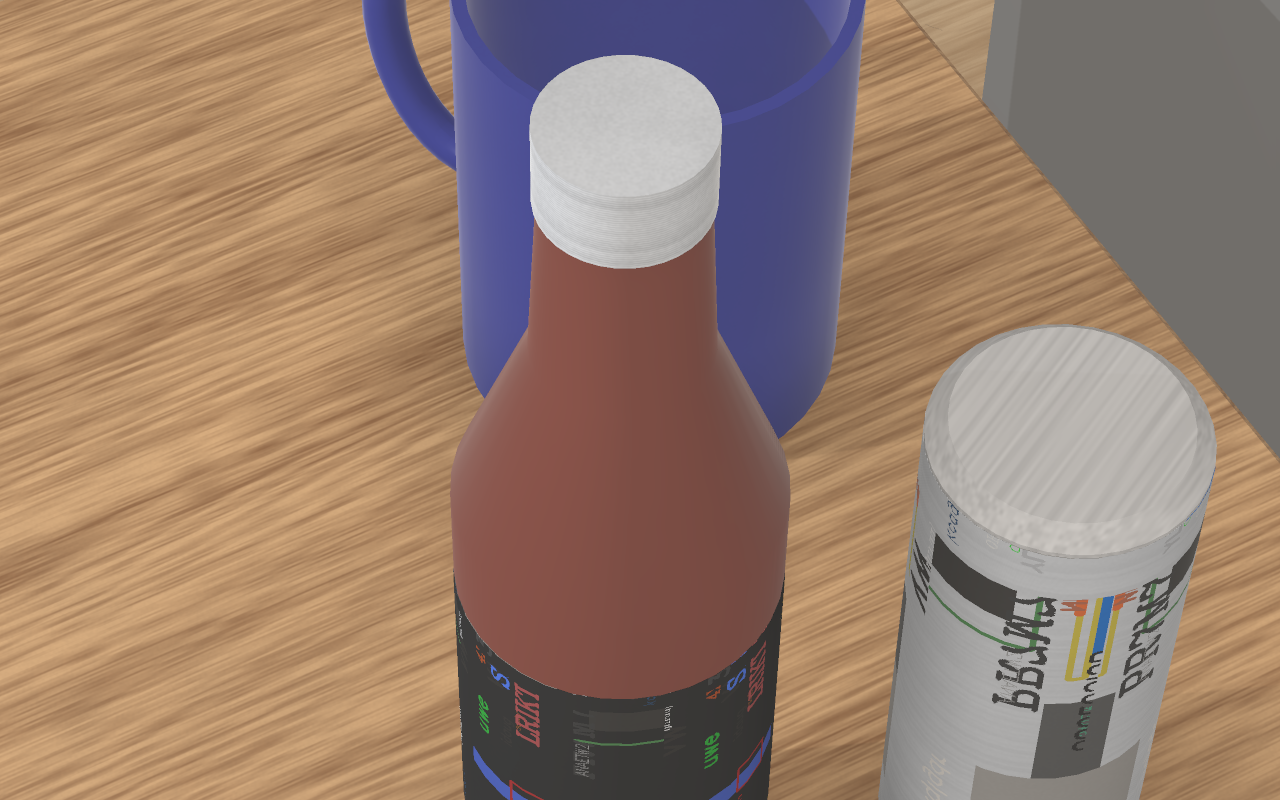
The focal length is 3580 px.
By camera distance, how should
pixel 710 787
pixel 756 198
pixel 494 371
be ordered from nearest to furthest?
1. pixel 710 787
2. pixel 756 198
3. pixel 494 371

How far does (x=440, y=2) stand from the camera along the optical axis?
895mm

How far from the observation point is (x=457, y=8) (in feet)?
2.410

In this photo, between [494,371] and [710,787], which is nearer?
[710,787]

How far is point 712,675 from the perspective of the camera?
24.88 inches

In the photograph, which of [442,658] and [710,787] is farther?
[442,658]

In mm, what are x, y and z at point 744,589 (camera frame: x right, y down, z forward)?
(18, 33, 619)

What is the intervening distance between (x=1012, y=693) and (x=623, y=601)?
0.096 metres

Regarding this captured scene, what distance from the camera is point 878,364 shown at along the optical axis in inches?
32.47

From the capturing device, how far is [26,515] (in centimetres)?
79.5

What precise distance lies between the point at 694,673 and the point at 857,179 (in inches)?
10.11

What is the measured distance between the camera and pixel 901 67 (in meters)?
0.883

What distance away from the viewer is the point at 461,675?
0.662 metres

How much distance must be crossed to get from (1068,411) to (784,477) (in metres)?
0.057

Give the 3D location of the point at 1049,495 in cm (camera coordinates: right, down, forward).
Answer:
(7.3, 1.7, 63.4)

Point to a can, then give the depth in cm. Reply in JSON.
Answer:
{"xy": [1045, 569], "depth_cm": 63.5}

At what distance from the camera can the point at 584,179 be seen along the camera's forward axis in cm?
54.9

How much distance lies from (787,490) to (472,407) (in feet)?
0.654
